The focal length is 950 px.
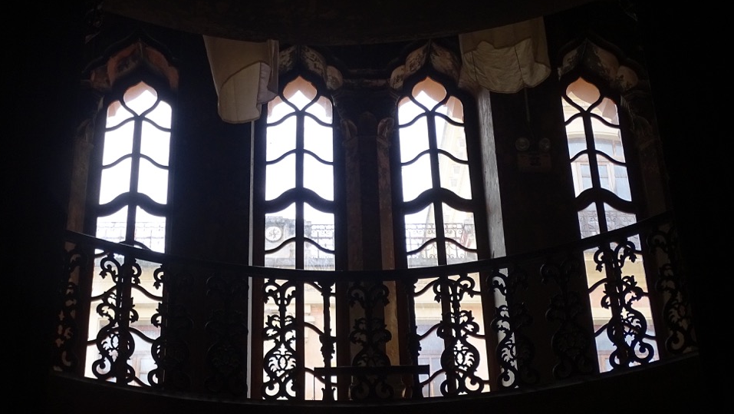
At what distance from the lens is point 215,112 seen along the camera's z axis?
1003 centimetres

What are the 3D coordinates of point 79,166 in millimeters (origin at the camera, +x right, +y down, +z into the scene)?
(-2949, -416, 9593)

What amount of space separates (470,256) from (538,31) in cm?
249

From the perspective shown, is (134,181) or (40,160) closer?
(40,160)

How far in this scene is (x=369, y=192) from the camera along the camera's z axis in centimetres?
997

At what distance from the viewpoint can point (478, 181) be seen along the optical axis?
405 inches

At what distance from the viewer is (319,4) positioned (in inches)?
305

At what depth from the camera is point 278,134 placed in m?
10.4

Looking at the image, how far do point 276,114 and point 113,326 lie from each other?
4.68m

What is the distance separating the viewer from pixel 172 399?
6.20 metres

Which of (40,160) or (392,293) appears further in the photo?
(392,293)

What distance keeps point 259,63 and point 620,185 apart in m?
4.21

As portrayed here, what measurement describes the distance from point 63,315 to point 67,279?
0.26m

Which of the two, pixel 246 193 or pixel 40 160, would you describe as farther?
pixel 246 193

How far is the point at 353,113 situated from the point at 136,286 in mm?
4375

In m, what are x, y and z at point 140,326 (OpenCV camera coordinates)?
(-2.30, 1.21, 9.58)

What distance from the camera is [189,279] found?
677 centimetres

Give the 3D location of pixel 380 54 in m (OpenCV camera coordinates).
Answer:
(0.16, -1.72, 10.65)

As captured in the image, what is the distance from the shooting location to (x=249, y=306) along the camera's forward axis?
354 inches

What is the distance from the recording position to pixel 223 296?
22.3ft

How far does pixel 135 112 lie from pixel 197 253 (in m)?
2.01
